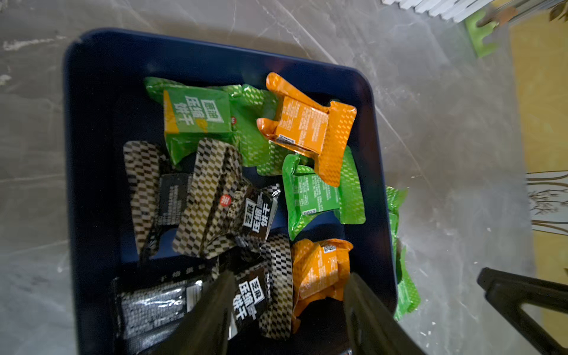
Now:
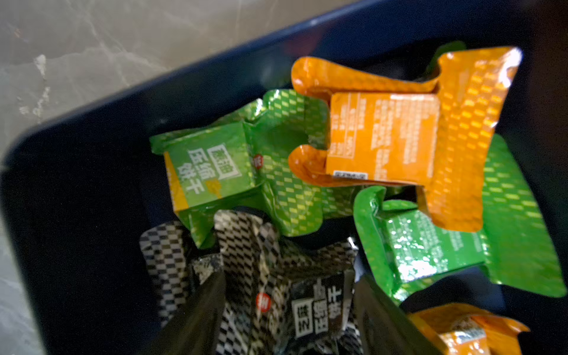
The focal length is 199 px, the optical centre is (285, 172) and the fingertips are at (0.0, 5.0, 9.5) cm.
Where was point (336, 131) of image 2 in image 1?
[284, 114]
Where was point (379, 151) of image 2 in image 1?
[302, 131]
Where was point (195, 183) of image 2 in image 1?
[187, 117]
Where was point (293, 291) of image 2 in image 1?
[247, 194]
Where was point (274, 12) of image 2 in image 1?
[254, 42]
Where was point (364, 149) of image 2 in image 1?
[295, 128]
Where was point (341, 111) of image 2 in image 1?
[288, 105]
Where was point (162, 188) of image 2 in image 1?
[139, 116]
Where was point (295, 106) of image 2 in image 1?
[258, 100]
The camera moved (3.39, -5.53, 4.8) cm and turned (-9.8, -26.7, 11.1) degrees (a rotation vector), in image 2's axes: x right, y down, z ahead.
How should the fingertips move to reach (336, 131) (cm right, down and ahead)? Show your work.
Match in image 1: (284, 114)
Lens distortion: small
Corrected for the turn = (284, 114) rotated by (9.8, 26.7, -11.1) degrees = (369, 57)
Disparity in y = 57 - 131 = -74 px
Pixels from centre = 57 - 172 = -115 px
Depth = (focal length · move down - pixels from centre · move ahead) / disparity = (199 · (-5.53) - (-115) · 4.8) / (-74) = (-1100.47 - (-552)) / (-74) = -548.47 / (-74) = 7.4 cm
Right of the camera = (x - centre x) · depth / focal length = (336 - 285) · 7.4 / 199 = 1.9 cm
Down from the camera = (y - centre y) · depth / focal length = (131 - 172) · 7.4 / 199 = -1.5 cm
From the fingertips = (right, down, depth) - fingertips = (1.9, -1.5, 7.4) - (0.0, 5.0, 9.5) = (1.9, -6.5, -2.1) cm
Would the fingertips close on that exact spot? no
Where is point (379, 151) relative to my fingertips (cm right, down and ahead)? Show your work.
Match in image 1: (302, 131)
Lens distortion: small
Corrected for the turn = (302, 131) rotated by (9.8, 26.7, -11.1) degrees = (396, 70)
Disparity in y = 70 - 151 = -81 px
Pixels from centre = 70 - 172 = -102 px
Depth = (focal length · move down - pixels from centre · move ahead) / disparity = (199 · (-5.53) - (-102) · 4.8) / (-81) = (-1100.47 - (-489.6)) / (-81) = -610.87 / (-81) = 7.5 cm
Right of the camera = (x - centre x) · depth / focal length = (379 - 285) · 7.5 / 199 = 3.5 cm
Down from the camera = (y - centre y) · depth / focal length = (151 - 172) · 7.5 / 199 = -0.8 cm
From the fingertips = (right, down, depth) - fingertips = (3.5, -0.8, 7.5) - (0.0, 5.0, 9.5) = (3.5, -5.8, -2.0) cm
Would the fingertips close on that exact spot? no
